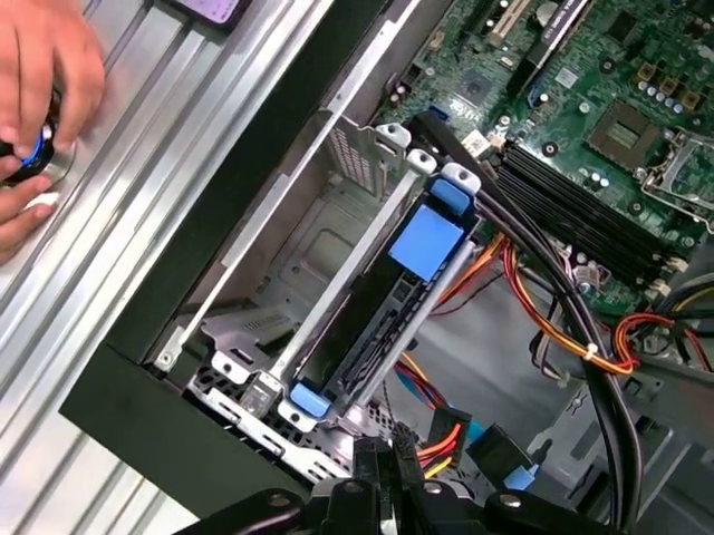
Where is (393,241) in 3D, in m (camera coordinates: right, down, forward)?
(0.015, -0.013, 0.190)

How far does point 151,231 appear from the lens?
35.6cm

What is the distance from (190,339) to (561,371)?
24.0 cm

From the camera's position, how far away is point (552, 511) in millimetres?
100

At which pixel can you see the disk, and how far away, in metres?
(415, 251), 0.185 metres

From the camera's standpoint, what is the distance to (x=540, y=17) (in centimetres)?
31.6

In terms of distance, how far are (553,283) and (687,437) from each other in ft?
0.329

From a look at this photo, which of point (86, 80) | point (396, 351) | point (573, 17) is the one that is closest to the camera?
point (396, 351)

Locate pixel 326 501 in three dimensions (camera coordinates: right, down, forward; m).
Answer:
(-0.008, 0.056, 0.108)

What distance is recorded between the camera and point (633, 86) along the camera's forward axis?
31.7 centimetres

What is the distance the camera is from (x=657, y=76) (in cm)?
31.6

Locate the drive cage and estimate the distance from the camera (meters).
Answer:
(324, 222), 0.343 meters

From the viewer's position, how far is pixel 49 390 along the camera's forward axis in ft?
1.179

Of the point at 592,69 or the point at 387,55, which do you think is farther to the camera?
the point at 592,69

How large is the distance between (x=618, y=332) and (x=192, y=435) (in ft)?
0.846

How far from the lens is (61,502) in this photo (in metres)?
0.356

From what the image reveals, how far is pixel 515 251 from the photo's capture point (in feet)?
0.873

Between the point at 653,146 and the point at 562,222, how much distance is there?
8.7cm

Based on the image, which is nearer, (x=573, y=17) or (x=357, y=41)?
(x=357, y=41)
